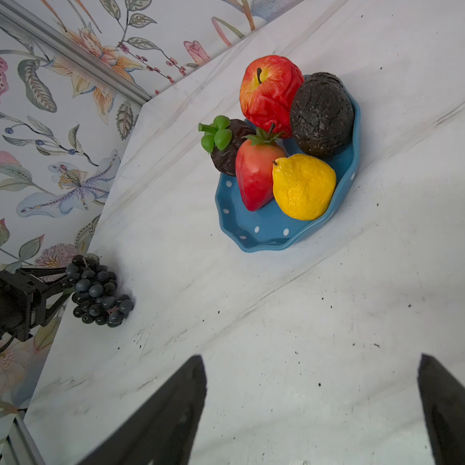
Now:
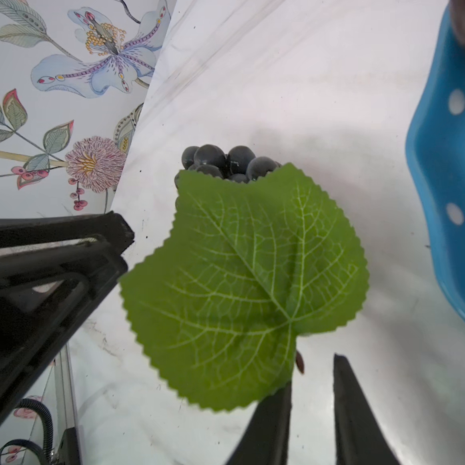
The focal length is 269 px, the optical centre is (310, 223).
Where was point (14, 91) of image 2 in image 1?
[2, 219]
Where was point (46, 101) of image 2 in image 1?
[25, 223]
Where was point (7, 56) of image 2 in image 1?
[2, 198]
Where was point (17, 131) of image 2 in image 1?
[0, 247]
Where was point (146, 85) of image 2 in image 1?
[101, 203]
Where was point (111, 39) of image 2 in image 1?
[76, 178]
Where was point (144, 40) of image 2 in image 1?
[101, 175]
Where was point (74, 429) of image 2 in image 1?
out of view
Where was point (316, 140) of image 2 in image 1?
[199, 206]
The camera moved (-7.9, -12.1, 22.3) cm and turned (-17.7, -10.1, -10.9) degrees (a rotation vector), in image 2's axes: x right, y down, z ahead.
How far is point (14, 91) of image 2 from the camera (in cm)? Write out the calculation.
Match in image 1: (2, 219)
Lens distortion: small, but non-square pixels can throw off triangulation
Depth by eye ≈ 37.6 cm
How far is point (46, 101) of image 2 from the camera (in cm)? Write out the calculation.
Match in image 1: (25, 223)
Lens distortion: small, but non-square pixels can throw off triangulation
Depth by eye ≈ 40.1 cm
